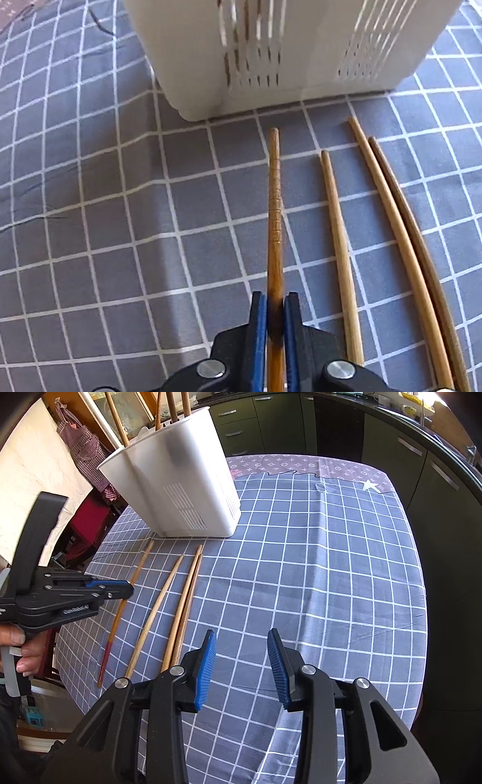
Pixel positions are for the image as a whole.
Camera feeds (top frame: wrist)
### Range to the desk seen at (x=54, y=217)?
Approximately 0.172 meters.

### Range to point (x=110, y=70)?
Approximately 0.197 meters.

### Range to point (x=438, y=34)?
Approximately 0.128 meters.

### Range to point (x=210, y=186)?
Approximately 0.171 meters.

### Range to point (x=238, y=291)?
Approximately 0.156 meters.

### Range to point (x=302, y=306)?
Approximately 0.153 meters.

